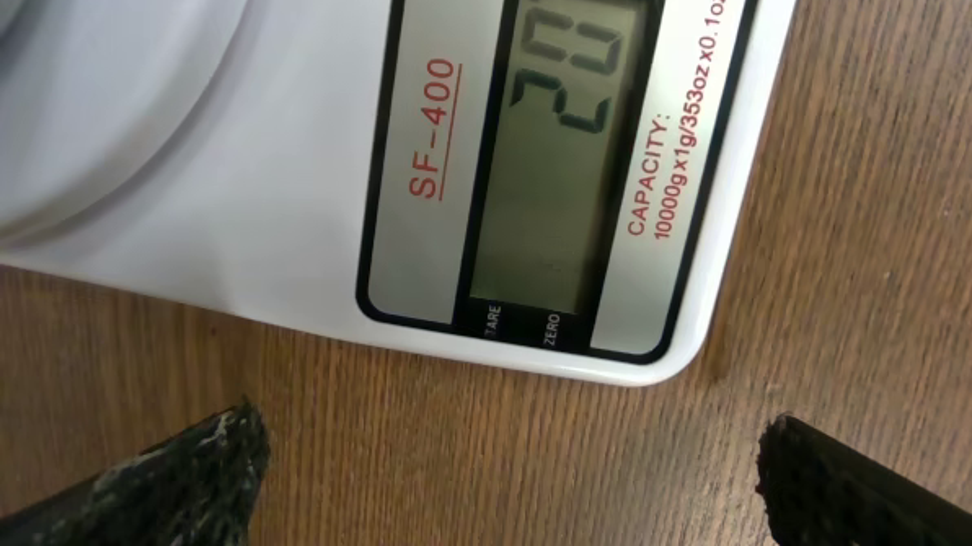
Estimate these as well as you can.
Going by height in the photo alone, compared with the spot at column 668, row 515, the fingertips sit higher.
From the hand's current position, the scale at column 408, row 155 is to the left.
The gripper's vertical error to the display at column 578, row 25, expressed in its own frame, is 6.8 cm up.
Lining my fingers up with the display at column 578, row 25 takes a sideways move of 1.0 cm to the right.
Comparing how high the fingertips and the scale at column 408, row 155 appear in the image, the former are lower.
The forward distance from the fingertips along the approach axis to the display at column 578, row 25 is 2.0 cm.
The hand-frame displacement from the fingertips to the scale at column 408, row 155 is 1.8 cm to the left, 4.8 cm up and 1.4 cm forward.
